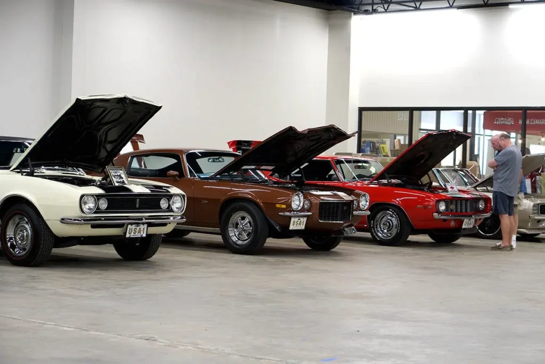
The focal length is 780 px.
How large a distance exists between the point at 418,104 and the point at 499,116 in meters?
2.23

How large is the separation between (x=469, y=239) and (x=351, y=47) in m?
8.98

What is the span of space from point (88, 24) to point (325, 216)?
8.92 meters

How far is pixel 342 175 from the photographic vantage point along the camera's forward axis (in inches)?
508

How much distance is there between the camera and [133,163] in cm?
1148

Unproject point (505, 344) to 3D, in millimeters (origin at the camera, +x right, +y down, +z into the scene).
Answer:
(1557, 1079, 5230)

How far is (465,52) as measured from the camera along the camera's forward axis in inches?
808

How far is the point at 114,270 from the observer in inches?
328

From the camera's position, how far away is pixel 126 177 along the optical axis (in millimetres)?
8844

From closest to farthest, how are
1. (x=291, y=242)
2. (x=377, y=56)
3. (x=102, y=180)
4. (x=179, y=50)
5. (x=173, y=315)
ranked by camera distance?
(x=173, y=315) < (x=102, y=180) < (x=291, y=242) < (x=179, y=50) < (x=377, y=56)

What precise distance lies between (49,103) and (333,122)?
8354 mm

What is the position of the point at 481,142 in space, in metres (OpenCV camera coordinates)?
(5.56, -1.05, 20.83)

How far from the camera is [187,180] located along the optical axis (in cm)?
1074

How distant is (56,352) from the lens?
4.59 meters

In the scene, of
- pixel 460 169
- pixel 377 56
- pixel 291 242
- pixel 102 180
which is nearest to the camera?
pixel 102 180

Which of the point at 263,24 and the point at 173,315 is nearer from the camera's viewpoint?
the point at 173,315

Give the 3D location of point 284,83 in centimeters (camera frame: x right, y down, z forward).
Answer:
(32, -260, 2070)

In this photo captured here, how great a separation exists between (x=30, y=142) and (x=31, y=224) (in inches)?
84.4

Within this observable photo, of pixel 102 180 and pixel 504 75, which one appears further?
pixel 504 75

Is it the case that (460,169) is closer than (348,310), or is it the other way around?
(348,310)

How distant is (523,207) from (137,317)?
944cm

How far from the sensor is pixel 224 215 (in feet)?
33.5

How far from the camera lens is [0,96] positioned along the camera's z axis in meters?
15.8
